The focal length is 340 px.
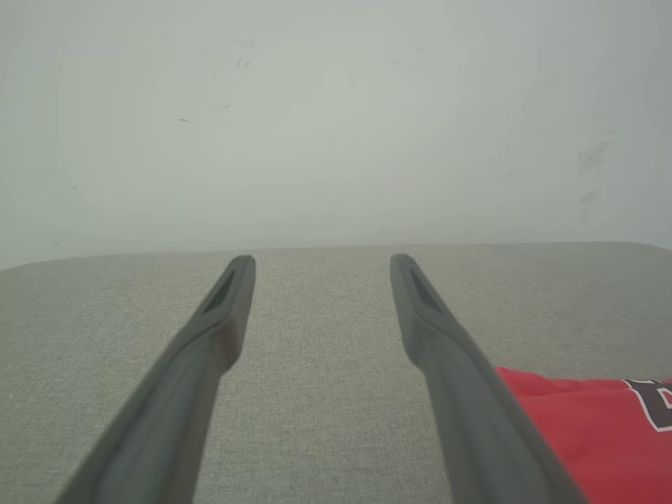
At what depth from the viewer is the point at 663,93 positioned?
678mm

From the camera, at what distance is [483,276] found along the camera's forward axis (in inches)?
17.38

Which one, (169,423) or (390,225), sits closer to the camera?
(169,423)

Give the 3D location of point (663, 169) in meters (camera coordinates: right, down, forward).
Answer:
(0.764, -0.191, 0.762)

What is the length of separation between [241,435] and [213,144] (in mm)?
517

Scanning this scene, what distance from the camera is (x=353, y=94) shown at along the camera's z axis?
60.4 centimetres

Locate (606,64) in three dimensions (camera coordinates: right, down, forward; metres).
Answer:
(0.533, -0.370, 0.639)

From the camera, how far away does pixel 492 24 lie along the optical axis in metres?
0.582

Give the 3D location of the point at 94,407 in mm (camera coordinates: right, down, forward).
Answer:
(-177, 115, 249)

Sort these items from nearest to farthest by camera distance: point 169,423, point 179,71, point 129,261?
point 169,423 → point 129,261 → point 179,71

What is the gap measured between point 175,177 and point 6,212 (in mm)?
328

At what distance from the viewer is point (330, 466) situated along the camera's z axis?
0.222 metres

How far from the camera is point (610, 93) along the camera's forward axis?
0.666m

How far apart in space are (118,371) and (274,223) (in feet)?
1.466

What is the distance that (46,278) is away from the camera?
16.70 inches

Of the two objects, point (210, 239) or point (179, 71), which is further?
point (210, 239)

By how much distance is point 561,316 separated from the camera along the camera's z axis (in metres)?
0.367

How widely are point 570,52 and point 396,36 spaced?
0.345m

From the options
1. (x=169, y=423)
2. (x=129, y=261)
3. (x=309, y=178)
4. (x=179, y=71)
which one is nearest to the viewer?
(x=169, y=423)

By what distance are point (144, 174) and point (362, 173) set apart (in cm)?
40.9

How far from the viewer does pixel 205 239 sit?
2.264 ft

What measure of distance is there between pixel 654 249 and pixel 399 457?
1.995 ft

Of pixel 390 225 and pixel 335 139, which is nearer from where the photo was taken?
pixel 335 139
